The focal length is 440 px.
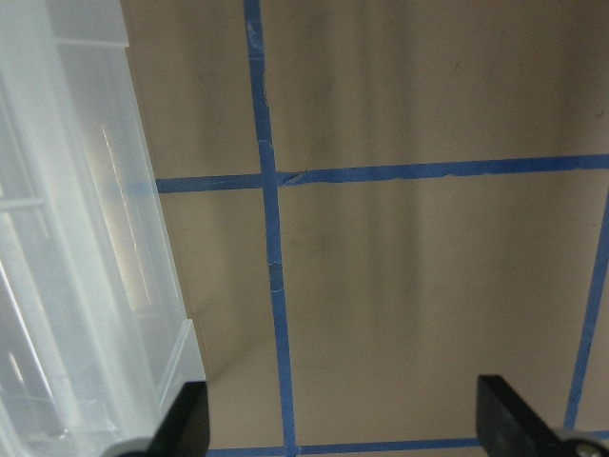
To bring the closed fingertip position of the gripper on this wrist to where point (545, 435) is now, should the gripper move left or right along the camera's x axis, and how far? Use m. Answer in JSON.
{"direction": "right", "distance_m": 0.048}

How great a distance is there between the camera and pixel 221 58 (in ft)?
0.891

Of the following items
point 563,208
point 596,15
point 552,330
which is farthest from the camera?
point 552,330

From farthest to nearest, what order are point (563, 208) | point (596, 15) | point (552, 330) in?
point (552, 330), point (563, 208), point (596, 15)

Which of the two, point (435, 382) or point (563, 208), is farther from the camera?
point (435, 382)

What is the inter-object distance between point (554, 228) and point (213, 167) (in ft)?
0.787

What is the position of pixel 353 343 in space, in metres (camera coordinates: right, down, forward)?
(0.036, 0.089, 0.343)

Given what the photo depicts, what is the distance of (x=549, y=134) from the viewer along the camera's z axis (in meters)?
0.288

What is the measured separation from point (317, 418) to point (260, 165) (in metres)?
0.216

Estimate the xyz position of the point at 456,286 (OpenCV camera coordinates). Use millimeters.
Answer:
(110, 42, 326)

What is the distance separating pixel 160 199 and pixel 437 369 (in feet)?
0.812

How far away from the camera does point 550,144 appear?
29.1 cm

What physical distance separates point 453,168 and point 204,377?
0.803 feet

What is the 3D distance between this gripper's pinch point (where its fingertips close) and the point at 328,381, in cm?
20.5

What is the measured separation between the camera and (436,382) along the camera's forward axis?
356 mm

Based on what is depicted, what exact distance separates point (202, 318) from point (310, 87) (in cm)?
18.5

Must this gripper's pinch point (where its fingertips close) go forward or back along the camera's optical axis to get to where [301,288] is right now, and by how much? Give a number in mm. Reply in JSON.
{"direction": "forward", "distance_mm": 166}

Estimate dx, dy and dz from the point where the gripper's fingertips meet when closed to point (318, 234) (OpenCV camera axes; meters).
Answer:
(-0.003, -0.053, 0.151)

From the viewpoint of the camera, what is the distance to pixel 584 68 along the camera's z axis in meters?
0.274

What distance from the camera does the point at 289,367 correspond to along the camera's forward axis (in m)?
0.350

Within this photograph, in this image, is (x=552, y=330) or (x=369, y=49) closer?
(x=369, y=49)

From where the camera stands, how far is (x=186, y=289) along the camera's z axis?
12.81 inches

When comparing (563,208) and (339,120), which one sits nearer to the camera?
(339,120)

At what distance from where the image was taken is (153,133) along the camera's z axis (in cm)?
28.7

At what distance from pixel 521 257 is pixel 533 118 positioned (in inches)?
3.86

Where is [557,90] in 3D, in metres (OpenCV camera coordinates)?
(0.159, -0.087, 0.279)

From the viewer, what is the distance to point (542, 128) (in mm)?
287
